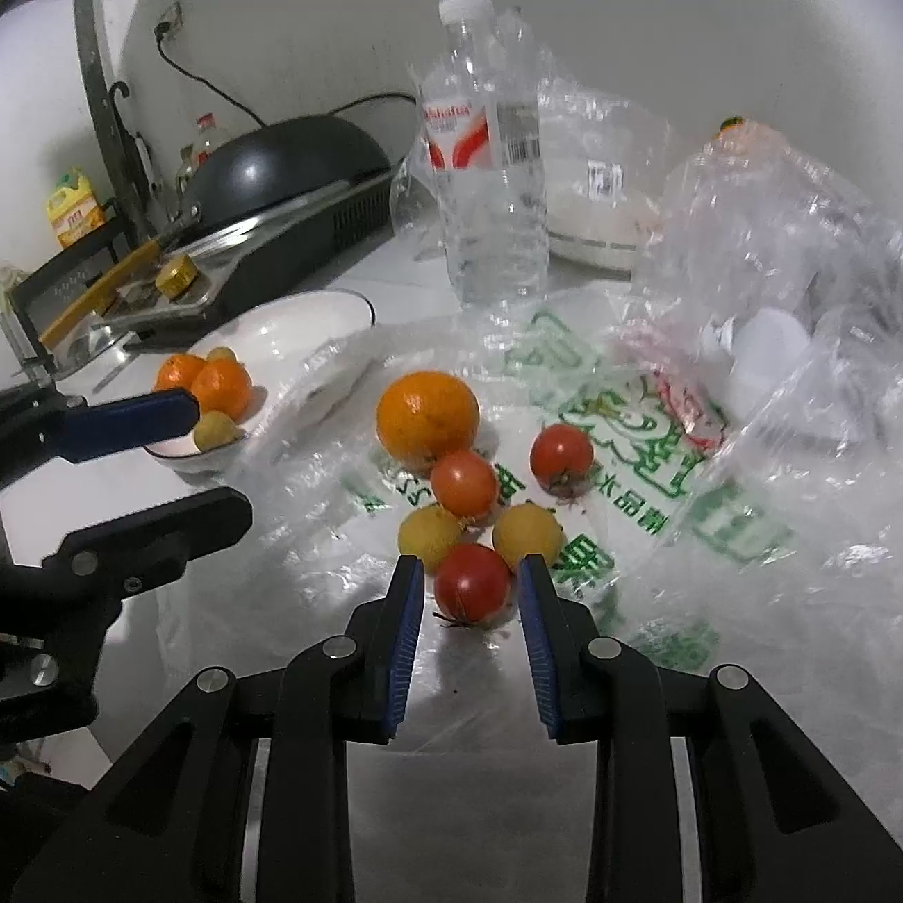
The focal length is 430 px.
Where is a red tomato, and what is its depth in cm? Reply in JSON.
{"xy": [474, 578], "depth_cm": 13.1}
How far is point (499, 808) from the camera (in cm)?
9.6
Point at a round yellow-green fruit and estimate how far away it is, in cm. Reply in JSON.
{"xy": [524, 531], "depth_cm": 14.4}
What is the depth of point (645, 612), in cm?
13.5
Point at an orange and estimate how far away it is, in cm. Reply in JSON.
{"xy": [427, 415], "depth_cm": 17.0}
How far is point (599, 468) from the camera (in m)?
0.184
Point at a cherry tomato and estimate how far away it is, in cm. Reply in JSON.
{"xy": [562, 456], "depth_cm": 16.4}
